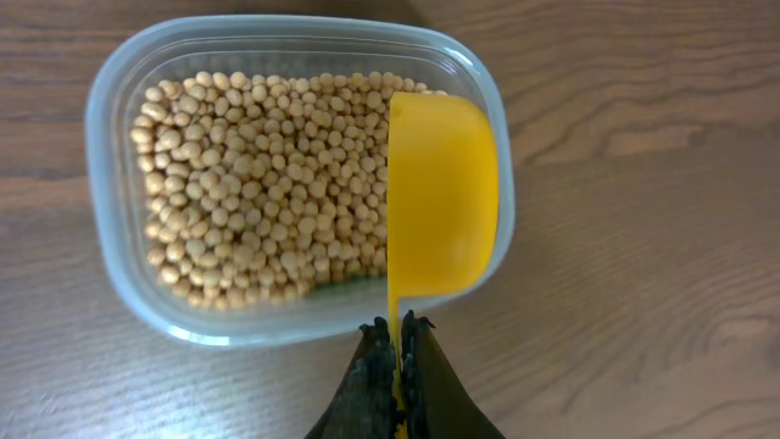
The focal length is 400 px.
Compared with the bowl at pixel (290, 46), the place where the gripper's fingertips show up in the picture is lower.
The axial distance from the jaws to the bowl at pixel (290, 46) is 0.096 m.
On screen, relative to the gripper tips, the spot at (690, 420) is lower.
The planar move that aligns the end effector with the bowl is 0.038 m to the left and 0.068 m up.
